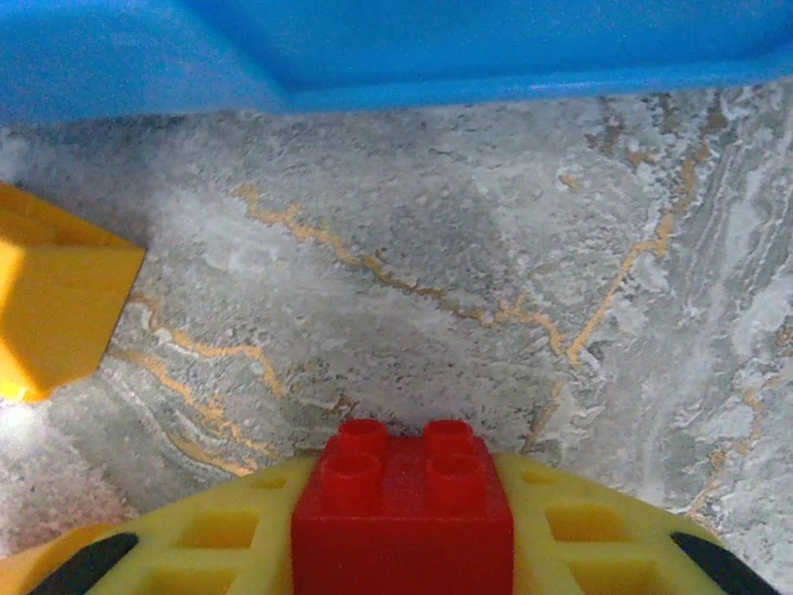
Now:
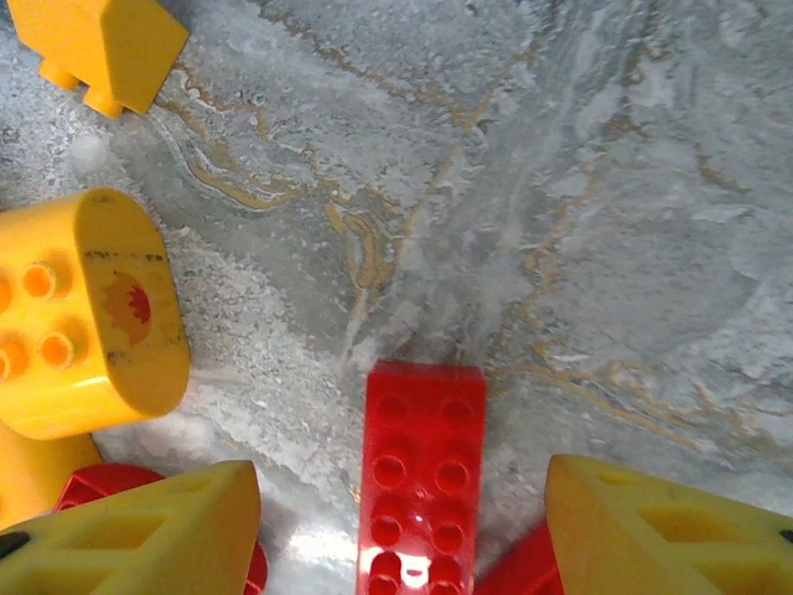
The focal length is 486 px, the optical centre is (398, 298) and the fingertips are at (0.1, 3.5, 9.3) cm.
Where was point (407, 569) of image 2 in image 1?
out of view
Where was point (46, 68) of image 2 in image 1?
out of view
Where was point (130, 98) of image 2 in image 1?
[65, 378]
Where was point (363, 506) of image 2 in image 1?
out of view
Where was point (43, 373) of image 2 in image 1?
out of view
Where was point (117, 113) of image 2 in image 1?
[50, 395]
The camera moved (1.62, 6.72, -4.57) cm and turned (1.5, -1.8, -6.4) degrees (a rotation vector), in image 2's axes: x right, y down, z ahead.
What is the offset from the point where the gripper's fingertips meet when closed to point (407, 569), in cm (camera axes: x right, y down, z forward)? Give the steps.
Same point in image 1: out of view, so can't triangulate
Estimated depth ≈ 13.0 cm
Right of the camera = (x - centre x) · depth / focal length = (407 - 398) · 13.0 / 486 = 0.2 cm
Down from the camera = (y - centre y) · depth / focal length = (569 - 298) · 13.0 / 486 = 7.2 cm
From the fingertips = (right, down, depth) - fingertips = (0.2, 7.2, 13.0) - (0.1, 3.5, 9.3) = (0.1, 3.7, 3.7) cm
Between the fingers? no
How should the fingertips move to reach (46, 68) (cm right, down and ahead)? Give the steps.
Same point in image 1: out of view, so can't triangulate
Estimated depth ≈ 13.7 cm
Right of the camera ≈ -10.1 cm
Down from the camera ≈ -6.6 cm
From the fingertips = (right, down, depth) - fingertips = (-10.1, -6.6, 13.7) - (0.1, 3.5, 9.3) = (-10.2, -10.1, 4.4) cm
Between the fingers? no
